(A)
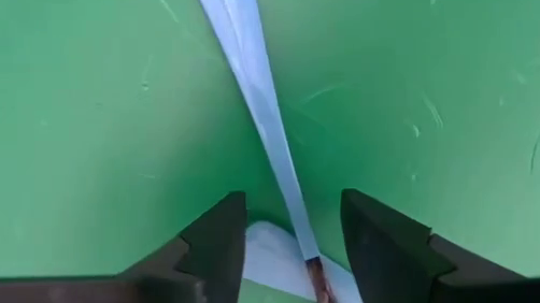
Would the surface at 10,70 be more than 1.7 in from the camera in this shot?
Yes.
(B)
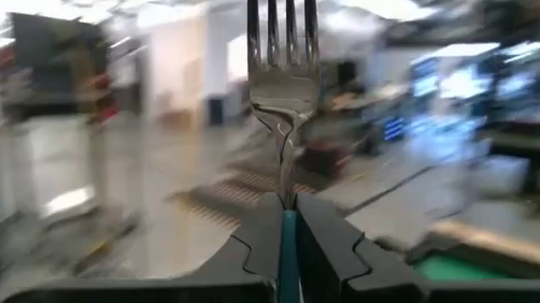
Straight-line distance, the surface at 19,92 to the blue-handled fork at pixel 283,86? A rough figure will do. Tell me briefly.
About 99 in, straight-line.
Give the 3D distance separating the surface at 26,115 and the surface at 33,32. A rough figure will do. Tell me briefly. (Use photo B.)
Somewhere around 20 in.
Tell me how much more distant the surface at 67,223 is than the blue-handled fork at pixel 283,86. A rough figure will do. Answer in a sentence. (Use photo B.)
It's 89 in deeper.
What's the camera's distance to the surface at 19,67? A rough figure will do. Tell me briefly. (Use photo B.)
80 in or so.
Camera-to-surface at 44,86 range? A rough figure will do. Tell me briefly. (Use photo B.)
Estimated at 83 in.
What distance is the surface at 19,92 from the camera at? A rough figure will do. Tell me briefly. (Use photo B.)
81 in.
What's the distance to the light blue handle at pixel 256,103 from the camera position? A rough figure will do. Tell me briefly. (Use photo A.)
4 in.
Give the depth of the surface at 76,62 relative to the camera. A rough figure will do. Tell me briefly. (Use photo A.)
4 in from the camera.
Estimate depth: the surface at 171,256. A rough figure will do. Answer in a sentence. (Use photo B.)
It's 82 in away.
